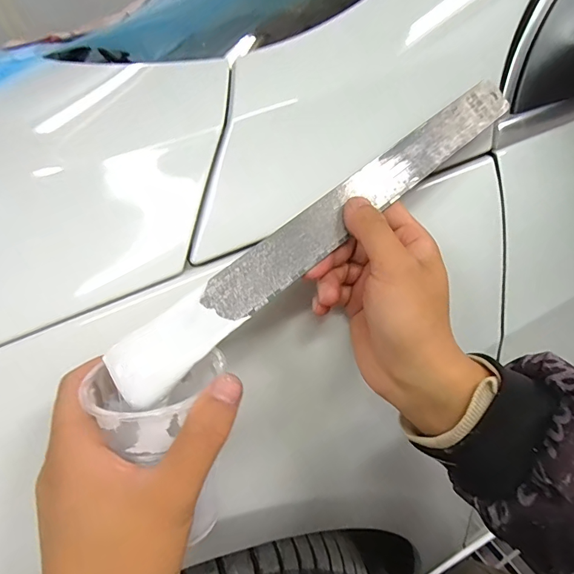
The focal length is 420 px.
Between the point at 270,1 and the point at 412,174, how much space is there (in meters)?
0.40

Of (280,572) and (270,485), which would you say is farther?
(280,572)

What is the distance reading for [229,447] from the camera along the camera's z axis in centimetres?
30.2

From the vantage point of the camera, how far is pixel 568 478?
0.22 meters

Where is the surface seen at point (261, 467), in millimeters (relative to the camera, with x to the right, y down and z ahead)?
(-19, 131, 313)

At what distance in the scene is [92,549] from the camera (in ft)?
0.59

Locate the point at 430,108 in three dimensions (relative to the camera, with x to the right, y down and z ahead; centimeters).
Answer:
(12.8, -16.1, 37.1)

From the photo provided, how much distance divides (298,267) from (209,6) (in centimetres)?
47.4

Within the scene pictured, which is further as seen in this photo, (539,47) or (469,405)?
(539,47)

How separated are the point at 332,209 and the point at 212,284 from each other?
92 mm

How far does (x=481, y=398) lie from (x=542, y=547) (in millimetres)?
88

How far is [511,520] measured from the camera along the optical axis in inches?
9.48

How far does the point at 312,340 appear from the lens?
1.050ft

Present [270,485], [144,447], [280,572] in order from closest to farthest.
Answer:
1. [144,447]
2. [270,485]
3. [280,572]

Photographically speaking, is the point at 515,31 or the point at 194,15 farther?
the point at 194,15

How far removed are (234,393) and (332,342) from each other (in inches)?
5.34

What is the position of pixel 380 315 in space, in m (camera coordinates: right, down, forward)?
(0.054, 0.016, 0.242)

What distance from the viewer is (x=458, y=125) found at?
1.030ft

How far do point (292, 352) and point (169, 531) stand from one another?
15.0 centimetres

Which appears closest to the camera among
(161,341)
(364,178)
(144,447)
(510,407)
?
(144,447)

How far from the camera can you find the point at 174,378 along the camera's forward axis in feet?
0.75

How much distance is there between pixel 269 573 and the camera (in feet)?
1.34

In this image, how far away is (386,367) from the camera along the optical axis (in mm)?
258
